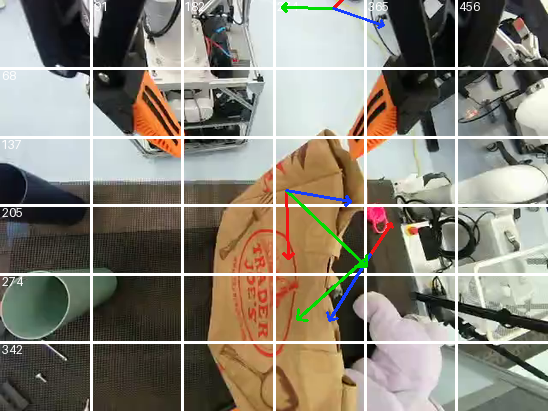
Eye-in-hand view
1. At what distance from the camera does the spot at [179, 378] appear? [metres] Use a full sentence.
Judging by eye, the spot at [179, 378] is 0.430 m from the camera.
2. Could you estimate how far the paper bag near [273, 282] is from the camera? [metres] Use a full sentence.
From the lens, the paper bag near [273, 282] is about 0.324 m away.
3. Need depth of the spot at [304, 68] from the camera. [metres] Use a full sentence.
In this image, the depth of the spot at [304, 68] is roughly 1.545 m.
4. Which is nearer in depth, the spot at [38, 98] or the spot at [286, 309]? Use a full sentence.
Out of the spot at [38, 98] and the spot at [286, 309], closest to the camera is the spot at [286, 309].
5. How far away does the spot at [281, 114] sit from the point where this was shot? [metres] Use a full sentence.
The camera depth at the spot at [281, 114] is 1.419 m.
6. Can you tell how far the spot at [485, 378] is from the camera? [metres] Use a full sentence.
Along the camera's viewing axis, the spot at [485, 378] is 0.607 m out.
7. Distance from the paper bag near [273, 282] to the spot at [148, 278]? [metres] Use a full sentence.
The spot at [148, 278] and the paper bag near [273, 282] sit about 0.315 m from each other.
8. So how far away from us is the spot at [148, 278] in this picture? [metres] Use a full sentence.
Relative to the camera, the spot at [148, 278] sits at a depth of 0.462 m.
